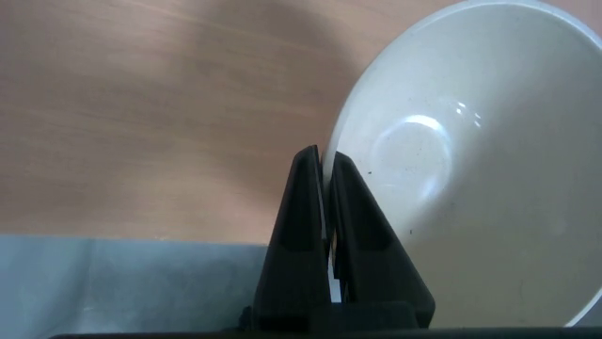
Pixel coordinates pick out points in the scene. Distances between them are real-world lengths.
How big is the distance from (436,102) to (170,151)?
0.16m

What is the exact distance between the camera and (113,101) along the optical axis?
17.7 centimetres

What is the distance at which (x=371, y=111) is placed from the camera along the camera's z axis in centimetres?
16.7

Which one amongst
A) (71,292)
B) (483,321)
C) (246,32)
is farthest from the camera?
(71,292)

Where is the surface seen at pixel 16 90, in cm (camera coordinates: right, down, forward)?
(-15.2, -4.4, 16.1)

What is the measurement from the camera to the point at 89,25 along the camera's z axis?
18.2 centimetres

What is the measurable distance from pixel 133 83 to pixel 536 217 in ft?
0.82

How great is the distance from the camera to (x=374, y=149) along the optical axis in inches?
7.11

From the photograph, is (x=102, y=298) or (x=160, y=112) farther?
(x=102, y=298)

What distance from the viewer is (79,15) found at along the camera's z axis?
0.597 feet

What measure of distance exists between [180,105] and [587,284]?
0.787 feet

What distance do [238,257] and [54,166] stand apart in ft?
2.72

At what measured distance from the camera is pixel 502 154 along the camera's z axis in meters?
0.19

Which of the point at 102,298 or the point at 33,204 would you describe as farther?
the point at 102,298

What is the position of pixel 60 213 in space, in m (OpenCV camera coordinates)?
(-0.123, 0.020, 0.155)

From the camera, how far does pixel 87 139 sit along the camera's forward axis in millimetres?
167

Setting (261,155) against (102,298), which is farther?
(102,298)

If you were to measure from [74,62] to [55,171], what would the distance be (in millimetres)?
65

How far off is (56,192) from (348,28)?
0.766 feet

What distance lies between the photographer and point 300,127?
0.707 ft

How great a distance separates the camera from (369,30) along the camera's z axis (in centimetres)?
26.3

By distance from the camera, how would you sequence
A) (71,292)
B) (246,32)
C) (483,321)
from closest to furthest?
(483,321) → (246,32) → (71,292)

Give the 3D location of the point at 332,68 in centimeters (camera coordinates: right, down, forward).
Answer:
(2.5, -8.2, 23.8)
